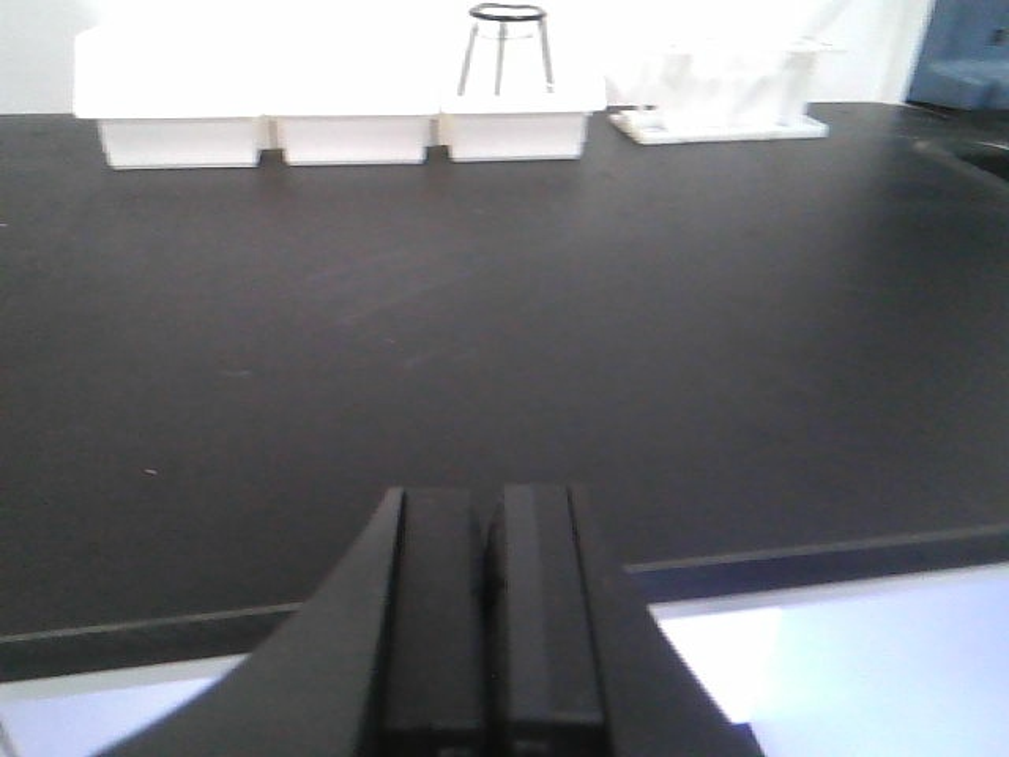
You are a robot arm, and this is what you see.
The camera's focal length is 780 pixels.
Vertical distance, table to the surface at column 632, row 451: 0 mm
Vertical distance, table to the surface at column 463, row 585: 161 mm
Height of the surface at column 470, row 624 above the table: 162 mm
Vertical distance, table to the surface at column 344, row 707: 171 mm
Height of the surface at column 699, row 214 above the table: 0 mm
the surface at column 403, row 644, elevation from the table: 162 mm
